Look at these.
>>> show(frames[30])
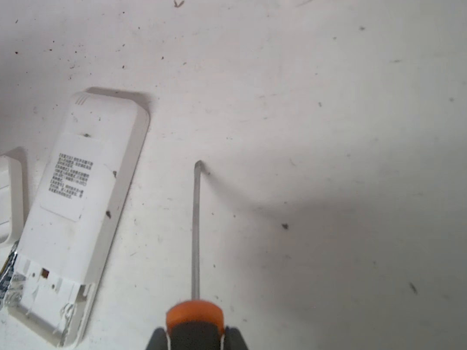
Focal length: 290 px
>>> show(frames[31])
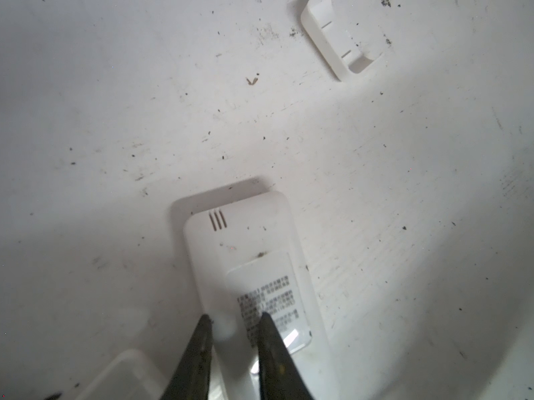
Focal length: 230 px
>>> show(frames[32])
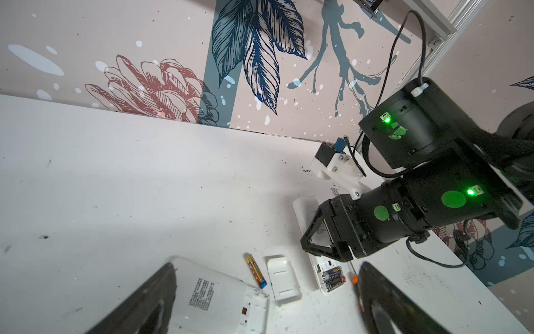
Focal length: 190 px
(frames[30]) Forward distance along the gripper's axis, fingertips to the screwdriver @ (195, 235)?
51 millimeters forward.
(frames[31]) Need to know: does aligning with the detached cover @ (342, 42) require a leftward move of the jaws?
no
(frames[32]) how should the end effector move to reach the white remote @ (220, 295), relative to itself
To get to the white remote @ (220, 295): 49 millimeters to the left, 130 millimeters down and 65 millimeters forward.
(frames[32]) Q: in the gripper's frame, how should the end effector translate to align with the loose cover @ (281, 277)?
25 millimeters to the right and 167 millimeters down, roughly.
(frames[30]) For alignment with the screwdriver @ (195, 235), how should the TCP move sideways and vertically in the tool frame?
Roughly 1 millimeter to the right and 1 millimeter up.
